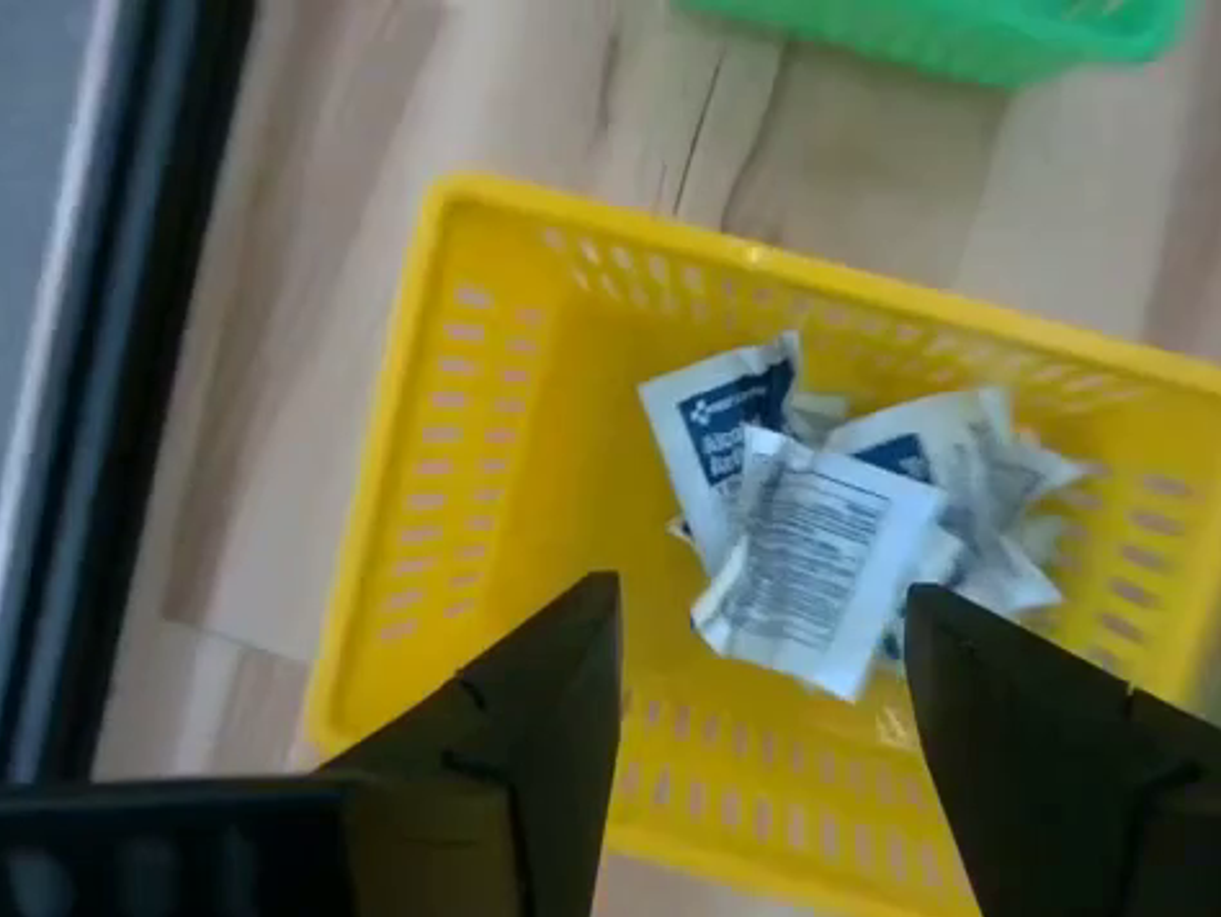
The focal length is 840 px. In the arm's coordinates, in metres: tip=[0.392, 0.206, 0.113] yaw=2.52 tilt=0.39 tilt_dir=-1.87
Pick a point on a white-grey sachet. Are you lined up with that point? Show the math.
White-grey sachet: at (817, 557)
Where the gripper would land: (787, 568)
Offset right in the image ≈ 0.006 m
Offset up in the image ≈ 0.002 m
Image right, in the arm's axes = (cos(yaw), sin(yaw)) = (cos(2.52), sin(2.52)) = (-0.813, 0.582)
Image up, in the arm's axes = (-sin(yaw), cos(yaw)) = (-0.582, -0.813)
Move = offset right × image right + offset up × image up = 0.006 × (-0.813, 0.582) + 0.002 × (-0.582, -0.813) = (-0.006, 0.002) m
Target = tip + move = (0.392, 0.206) + (-0.006, 0.002) = (0.386, 0.208) m
Length of the move = √((-0.006)² + 0.002²) = 0.006 m
Lined up (within 0.02 m)? 0.006 < 0.02, so yes
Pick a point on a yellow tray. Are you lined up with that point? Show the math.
Yellow tray: at (446, 516)
Where the gripper would land: (787, 568)
Offset right in the image ≈ -0.074 m
Offset up in the image ≈ 0.011 m
Image right, in the arm's axes = (cos(yaw), sin(yaw)) = (cos(2.52), sin(2.52)) = (-0.813, 0.582)
Image up, in the arm's axes = (-sin(yaw), cos(yaw)) = (-0.582, -0.813)
Move = offset right × image right + offset up × image up = -0.074 × (-0.813, 0.582) + 0.011 × (-0.582, -0.813) = (0.054, -0.052) m
Target = tip + move = (0.392, 0.206) + (0.054, -0.052) = (0.446, 0.154) m
Length of the move = √(0.054² + (-0.052)²) = 0.075 m
Lined up (within 0.02 m)? 0.075 ≥ 0.02, so no
